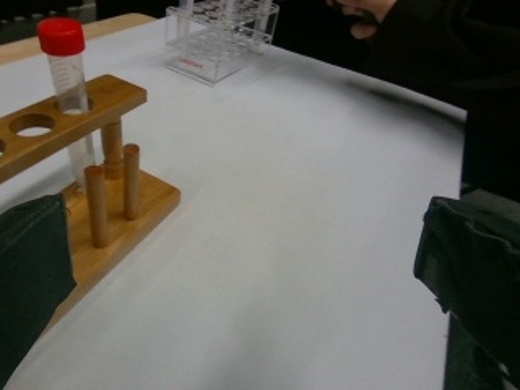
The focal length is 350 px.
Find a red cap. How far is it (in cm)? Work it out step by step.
Location: (59, 30)
Endpoints: (39, 37), (83, 37)
Apparent size = 83 − 39 = 44 px
Actual size ≈ 2.0 cm
Depth = focal length × actual size ÷ apparent size = 350 × 2.0 ÷ 44 = 15.9 cm
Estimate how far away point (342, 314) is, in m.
0.22
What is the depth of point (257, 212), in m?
0.28
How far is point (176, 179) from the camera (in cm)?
30.1
